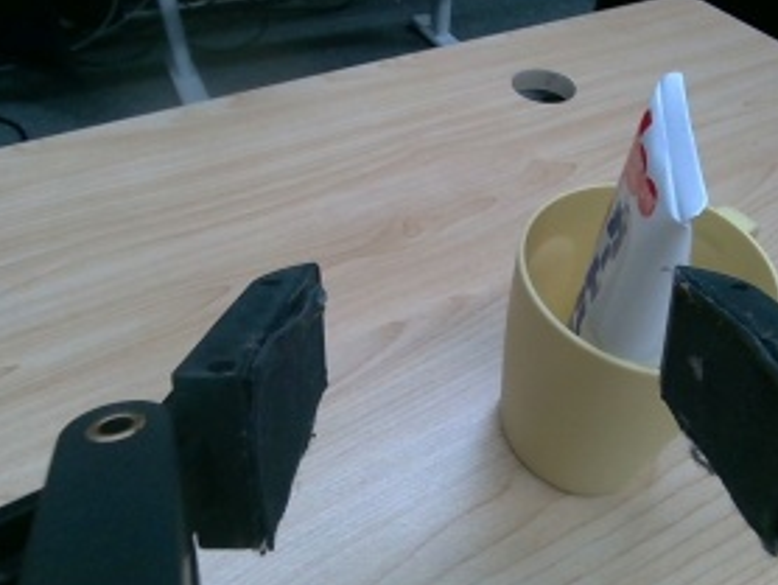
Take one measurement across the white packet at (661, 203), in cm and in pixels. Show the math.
Real span ~ 6.8 cm
Endpoints: (610, 353), (690, 120)
Apparent span = sqrt((690 - 610)**2 + (353 - 120)**2) = 246 px
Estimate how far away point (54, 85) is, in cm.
151.5
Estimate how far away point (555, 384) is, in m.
0.20
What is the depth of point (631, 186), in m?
0.16
